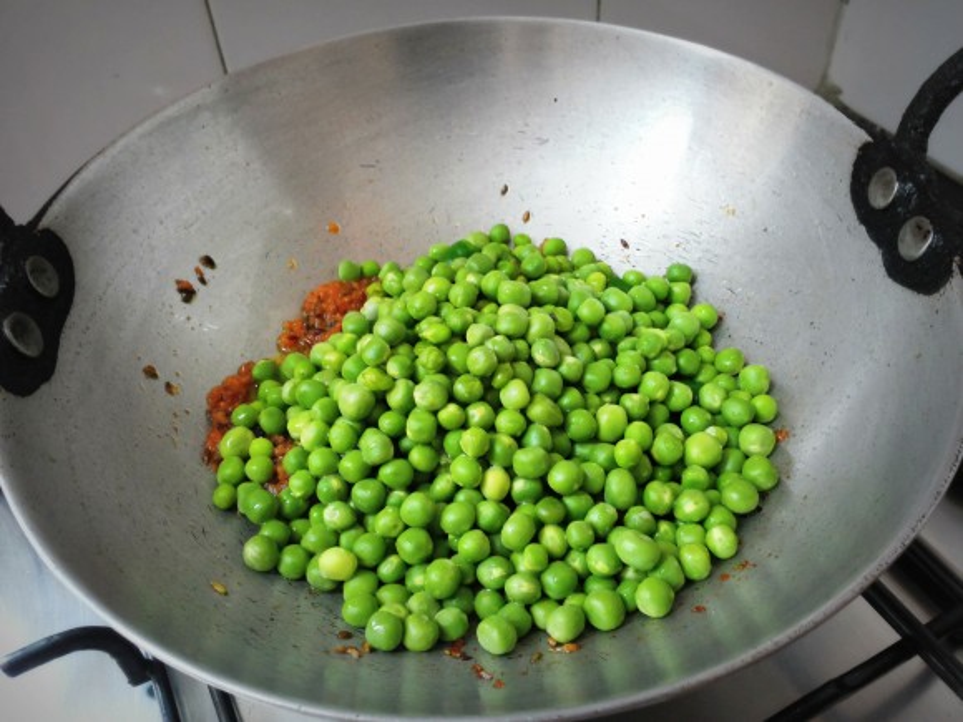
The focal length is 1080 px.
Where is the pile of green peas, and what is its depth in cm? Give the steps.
Pixel: (502, 448)
Endpoints: (218, 483), (776, 409)
Size in pixels = sqrt((776 - 218)**2 + (483 - 409)**2) = 563 px
Actual size ~ 15.5 cm
Depth = focal length * actual size / size in pixels = 1080 * 15.5 / 563 = 29.7 cm
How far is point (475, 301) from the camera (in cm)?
33.0
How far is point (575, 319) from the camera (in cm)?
32.8
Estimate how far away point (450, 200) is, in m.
0.346
